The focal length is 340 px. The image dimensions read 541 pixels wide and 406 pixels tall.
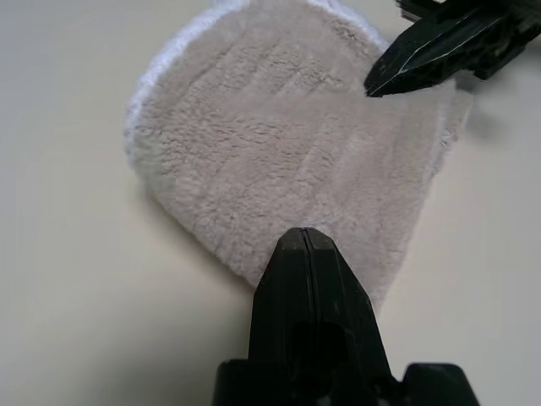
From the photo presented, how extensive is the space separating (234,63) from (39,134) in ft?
0.416

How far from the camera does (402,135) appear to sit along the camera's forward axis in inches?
8.05

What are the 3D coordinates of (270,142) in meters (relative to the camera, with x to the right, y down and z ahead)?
(0.001, -0.037, 0.185)

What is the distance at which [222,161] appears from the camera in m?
0.174

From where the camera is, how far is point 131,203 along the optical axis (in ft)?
0.554

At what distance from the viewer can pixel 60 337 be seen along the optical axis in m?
0.132

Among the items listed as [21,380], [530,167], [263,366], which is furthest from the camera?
[530,167]

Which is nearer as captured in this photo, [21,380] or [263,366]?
[263,366]

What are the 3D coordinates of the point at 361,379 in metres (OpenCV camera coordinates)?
(0.022, 0.041, 0.080)

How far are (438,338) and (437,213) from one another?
61 mm

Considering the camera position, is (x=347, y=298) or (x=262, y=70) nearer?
(x=347, y=298)

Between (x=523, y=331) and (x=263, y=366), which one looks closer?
(x=263, y=366)

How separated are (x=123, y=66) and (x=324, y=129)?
0.514ft

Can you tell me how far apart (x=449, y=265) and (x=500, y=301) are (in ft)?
0.076

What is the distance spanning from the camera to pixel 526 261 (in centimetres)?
14.6

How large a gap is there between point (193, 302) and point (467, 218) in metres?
0.133

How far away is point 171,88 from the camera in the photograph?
0.543 feet

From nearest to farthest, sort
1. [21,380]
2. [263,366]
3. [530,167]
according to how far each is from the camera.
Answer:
[263,366], [21,380], [530,167]

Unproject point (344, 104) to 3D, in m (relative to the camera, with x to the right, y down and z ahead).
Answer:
(0.048, -0.066, 0.210)

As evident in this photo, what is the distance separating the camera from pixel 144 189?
6.85 inches

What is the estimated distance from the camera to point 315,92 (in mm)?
207

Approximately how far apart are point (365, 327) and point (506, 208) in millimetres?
116

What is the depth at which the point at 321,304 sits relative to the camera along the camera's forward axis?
10.2cm
